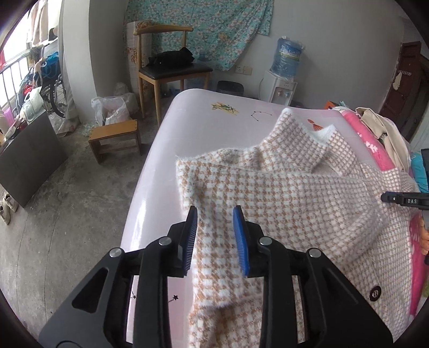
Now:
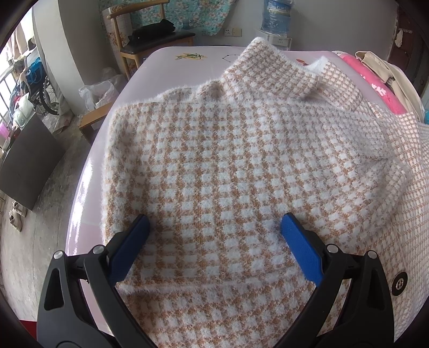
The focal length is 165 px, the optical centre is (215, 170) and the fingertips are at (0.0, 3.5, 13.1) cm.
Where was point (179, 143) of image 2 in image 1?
[242, 202]
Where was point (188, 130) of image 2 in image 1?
[247, 193]
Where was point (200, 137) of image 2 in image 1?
[255, 199]
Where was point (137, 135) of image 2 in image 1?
[208, 190]
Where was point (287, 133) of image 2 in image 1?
[306, 199]
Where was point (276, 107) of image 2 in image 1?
[300, 179]
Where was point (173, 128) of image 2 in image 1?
[237, 190]
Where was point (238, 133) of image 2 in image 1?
[278, 197]
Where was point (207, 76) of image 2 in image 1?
[244, 136]
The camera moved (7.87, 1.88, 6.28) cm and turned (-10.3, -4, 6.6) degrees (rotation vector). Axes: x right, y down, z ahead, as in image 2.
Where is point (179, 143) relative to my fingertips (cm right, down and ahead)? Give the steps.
Match in image 1: (242, 202)
Lens distortion: small
With the camera's turn undone = (242, 202) rotated by (10.3, 4, -6.6) degrees = (255, 168)
Disparity in x = 255 - 179 = 76 px
Pixels from centre = 255 - 215 = 40 px
Depth = (focal length * move right - pixels from centre * move ahead) / disparity = (165 * 7.87 - 40 * 6.28) / 76 = (1298.55 - 251.2) / 76 = 1047.35 / 76 = 13.8 cm
Right of the camera = (x - centre x) * depth / focal length = (179 - 215) * 13.8 / 165 = -3.0 cm
Down from the camera = (y - centre y) * depth / focal length = (143 - 170) * 13.8 / 165 = -2.3 cm
Offset = (right, down, depth) - fingertips = (-3.0, -2.3, 13.8) - (0.0, 3.5, 13.1) = (-3.0, -5.8, 0.7) cm
Would the fingertips close on that exact spot? no
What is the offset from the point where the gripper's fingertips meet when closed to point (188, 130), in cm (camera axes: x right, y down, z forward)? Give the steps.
Match in image 1: (247, 193)
Lens distortion: small
With the camera's turn undone = (247, 193) rotated by (10.3, 4, -6.6) degrees = (260, 159)
Disparity in x = 260 - 188 = 72 px
Pixels from centre = 260 - 215 = 45 px
Depth = (focal length * move right - pixels from centre * move ahead) / disparity = (165 * 7.87 - 45 * 6.28) / 72 = (1298.55 - 282.6) / 72 = 1015.95 / 72 = 14.1 cm
Right of the camera ~ -2.4 cm
Down from the camera ~ -3.6 cm
Offset = (right, down, depth) - fingertips = (-2.4, -3.6, 14.1) - (0.0, 3.5, 13.1) = (-2.4, -7.1, 1.0) cm
Would the fingertips close on that exact spot? no
